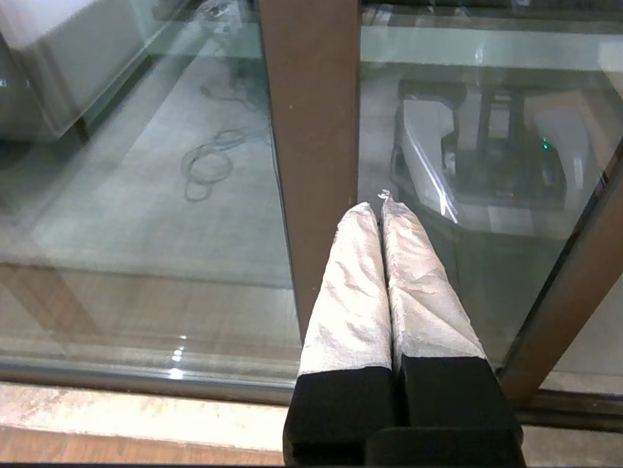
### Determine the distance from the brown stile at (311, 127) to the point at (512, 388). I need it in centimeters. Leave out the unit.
77.0

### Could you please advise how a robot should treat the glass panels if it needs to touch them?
Gently, with light contact.

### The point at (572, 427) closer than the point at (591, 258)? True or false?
False.

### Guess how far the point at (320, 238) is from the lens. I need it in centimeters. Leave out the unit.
51.2

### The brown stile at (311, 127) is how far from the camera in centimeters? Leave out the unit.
40.4

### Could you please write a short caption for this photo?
A gripper with wrapped fingertips points toward brown-framed glass panels.

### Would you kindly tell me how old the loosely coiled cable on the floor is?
Sorry, the photo can't show its age.

